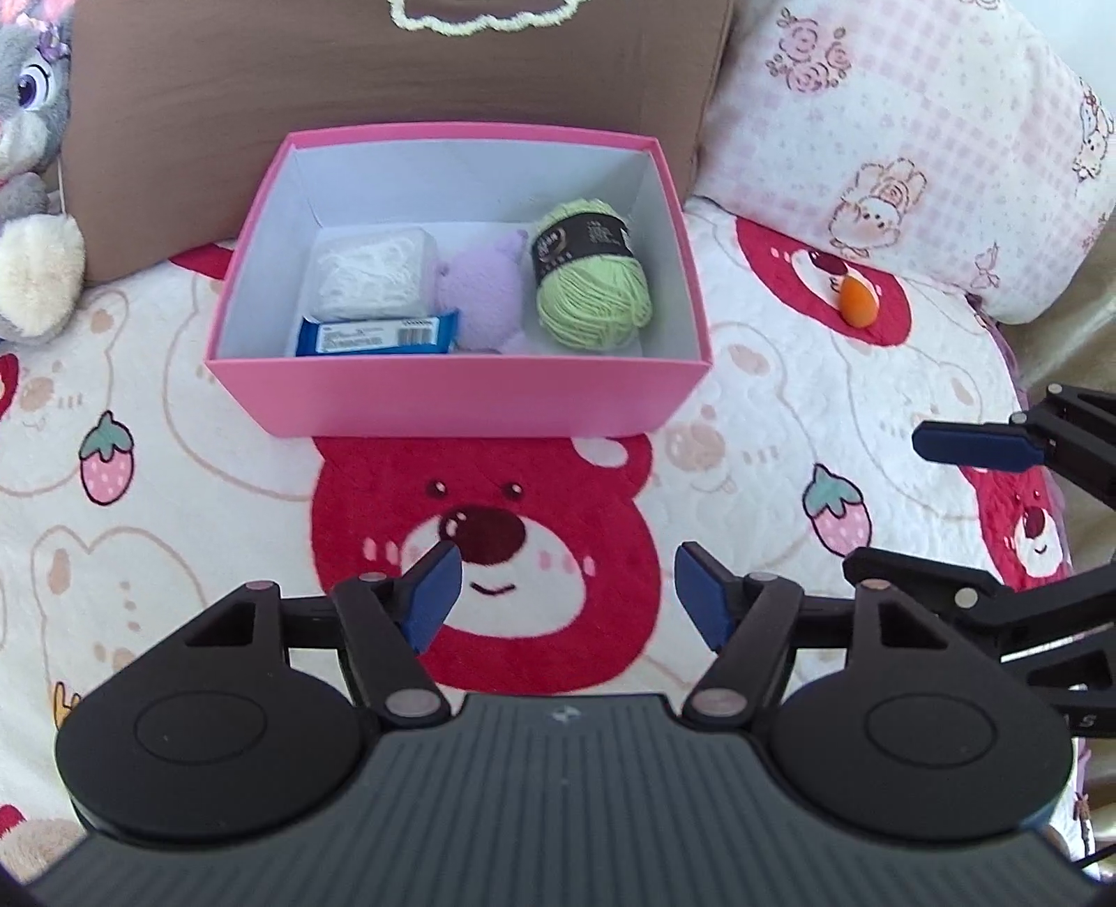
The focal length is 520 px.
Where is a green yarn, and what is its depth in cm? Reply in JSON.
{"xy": [593, 287], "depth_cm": 32.6}
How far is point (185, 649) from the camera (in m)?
0.06
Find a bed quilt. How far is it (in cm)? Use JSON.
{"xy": [175, 489], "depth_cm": 29.3}
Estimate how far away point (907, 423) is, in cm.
41.6
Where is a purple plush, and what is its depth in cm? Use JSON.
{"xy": [485, 294], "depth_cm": 35.1}
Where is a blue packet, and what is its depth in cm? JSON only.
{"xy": [377, 335], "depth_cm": 33.6}
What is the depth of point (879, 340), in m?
0.45
